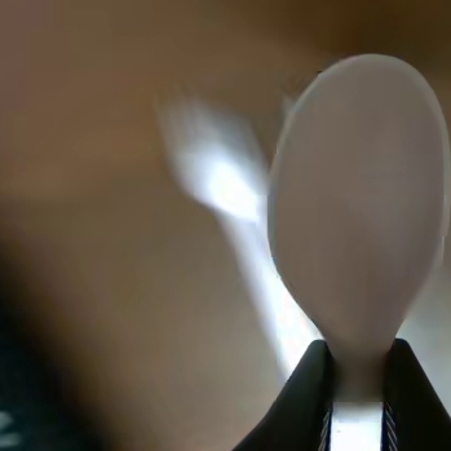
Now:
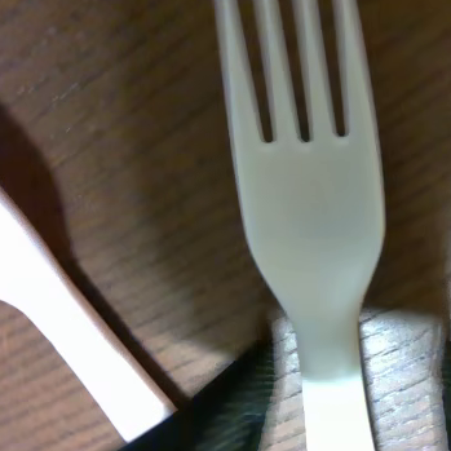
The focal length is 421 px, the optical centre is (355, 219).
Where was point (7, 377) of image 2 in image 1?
[220, 260]
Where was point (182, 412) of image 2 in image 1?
on the gripper
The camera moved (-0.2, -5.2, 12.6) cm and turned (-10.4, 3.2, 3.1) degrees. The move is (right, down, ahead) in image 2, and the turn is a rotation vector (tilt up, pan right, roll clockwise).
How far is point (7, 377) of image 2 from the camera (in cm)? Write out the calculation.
Match in image 1: (220, 260)
Lens distortion: too large to triangulate
Depth by eye ≈ 9.9 cm
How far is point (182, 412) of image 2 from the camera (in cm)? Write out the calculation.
Match in image 1: it moves with the camera, so can't triangulate
Depth by eye ≈ 6.5 cm
